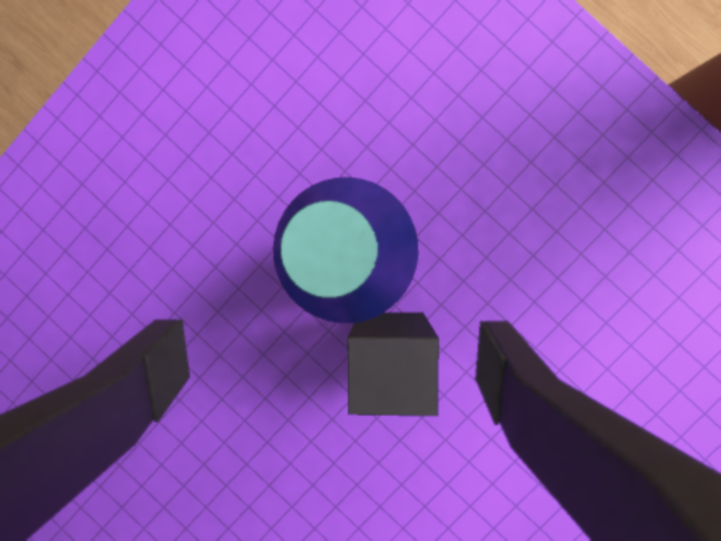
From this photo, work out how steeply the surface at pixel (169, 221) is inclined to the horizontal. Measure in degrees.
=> 0
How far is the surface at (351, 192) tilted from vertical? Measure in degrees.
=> 28
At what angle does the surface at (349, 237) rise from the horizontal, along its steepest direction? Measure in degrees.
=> 0
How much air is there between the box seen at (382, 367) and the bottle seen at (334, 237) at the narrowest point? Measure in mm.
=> 11
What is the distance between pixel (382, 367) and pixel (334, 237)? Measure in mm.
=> 104
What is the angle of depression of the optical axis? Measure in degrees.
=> 86
